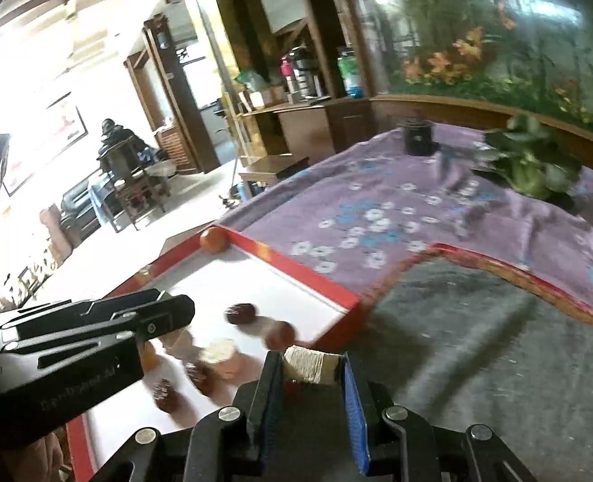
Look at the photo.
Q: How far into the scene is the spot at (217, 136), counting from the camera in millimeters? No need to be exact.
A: The range from the camera to the spot at (217, 136) is 4012 mm.
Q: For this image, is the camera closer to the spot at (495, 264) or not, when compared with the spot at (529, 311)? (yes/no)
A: No.
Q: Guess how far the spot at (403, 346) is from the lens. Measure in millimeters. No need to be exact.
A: The z-distance from the camera to the spot at (403, 346) is 182 mm.
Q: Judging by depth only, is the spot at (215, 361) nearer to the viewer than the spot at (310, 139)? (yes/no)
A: Yes.
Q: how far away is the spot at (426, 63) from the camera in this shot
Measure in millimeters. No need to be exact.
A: The range from the camera to the spot at (426, 63) is 1040 mm.
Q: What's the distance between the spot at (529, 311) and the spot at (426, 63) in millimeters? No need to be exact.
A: The spot at (529, 311) and the spot at (426, 63) are 1341 mm apart.
